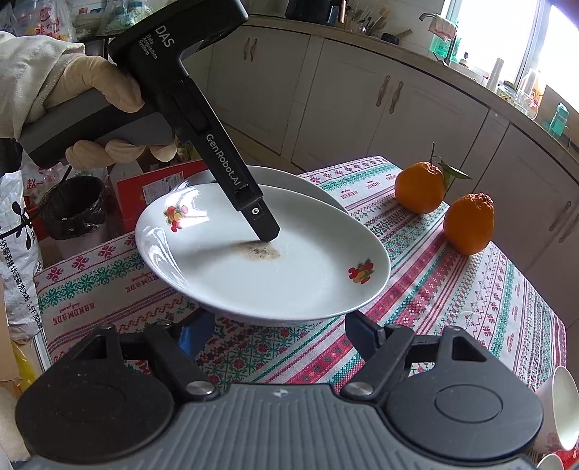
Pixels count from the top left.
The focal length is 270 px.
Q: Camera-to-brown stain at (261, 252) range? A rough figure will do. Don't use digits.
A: seventeen centimetres
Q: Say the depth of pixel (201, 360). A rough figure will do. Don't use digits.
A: seventeen centimetres
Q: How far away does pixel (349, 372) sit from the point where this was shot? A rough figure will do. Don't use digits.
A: nineteen centimetres
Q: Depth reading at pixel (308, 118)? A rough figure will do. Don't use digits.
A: one hundred sixteen centimetres
